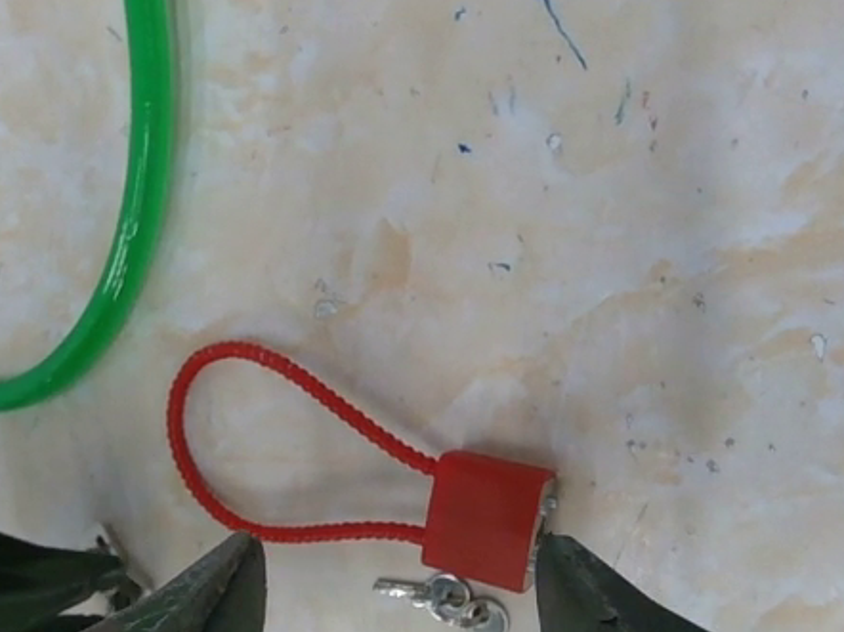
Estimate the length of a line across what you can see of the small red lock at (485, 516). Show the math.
Physical size ≈ 3.3 cm
Edge pixels: (470, 576), (500, 458)
Size in the image = √((500 − 470)² + (576 − 458)²) = 122 px
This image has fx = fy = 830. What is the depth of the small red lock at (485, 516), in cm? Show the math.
Distance = focal length × physical size ÷ size in the image = 830 × 3.3 ÷ 122 = 22.5 cm
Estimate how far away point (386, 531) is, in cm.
24.5
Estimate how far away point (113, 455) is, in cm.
30.2
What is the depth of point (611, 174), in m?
0.213
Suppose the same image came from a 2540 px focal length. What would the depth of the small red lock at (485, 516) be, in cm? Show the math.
Distance = focal length × physical size ÷ size in the image = 2540 × 3.3 ÷ 122 = 68.7 cm
